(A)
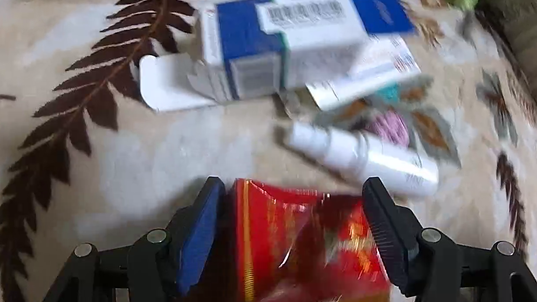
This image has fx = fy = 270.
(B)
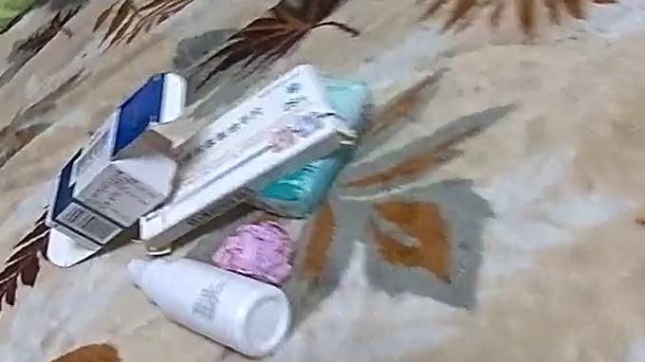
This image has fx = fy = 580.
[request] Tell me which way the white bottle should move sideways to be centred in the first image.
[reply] left
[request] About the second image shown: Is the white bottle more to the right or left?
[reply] left
